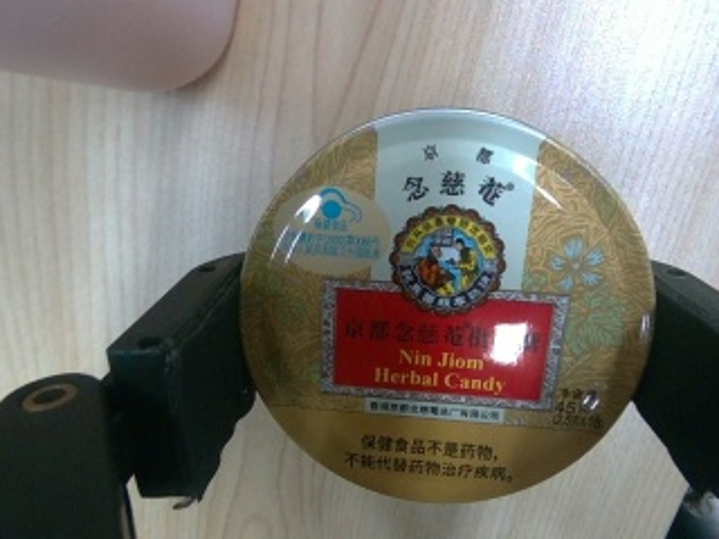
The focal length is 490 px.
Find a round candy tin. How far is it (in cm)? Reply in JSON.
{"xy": [450, 281], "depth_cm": 7.9}
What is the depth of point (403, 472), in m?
0.087
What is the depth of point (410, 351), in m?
0.082
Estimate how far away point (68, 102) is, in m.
0.135
